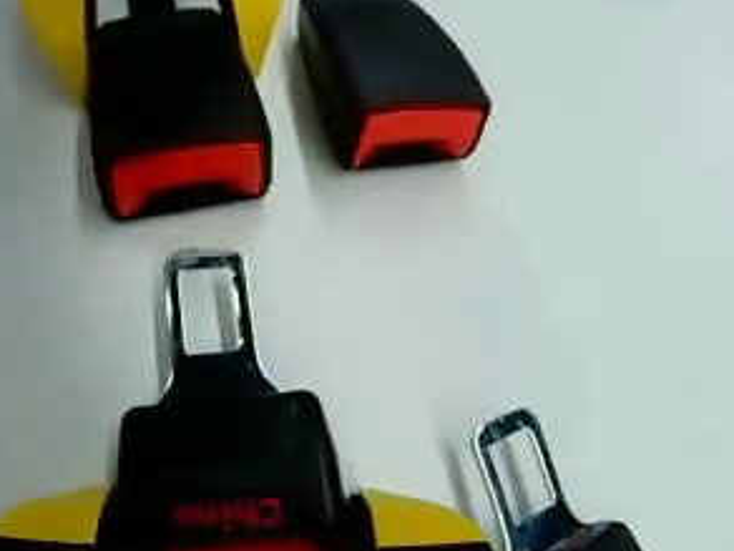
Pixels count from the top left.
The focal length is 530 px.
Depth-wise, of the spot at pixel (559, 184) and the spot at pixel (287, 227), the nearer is the spot at pixel (287, 227).
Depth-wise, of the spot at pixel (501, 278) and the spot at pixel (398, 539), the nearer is the spot at pixel (398, 539).
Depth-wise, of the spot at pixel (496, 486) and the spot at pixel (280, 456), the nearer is the spot at pixel (280, 456).
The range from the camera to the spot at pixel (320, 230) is 17.0 cm.
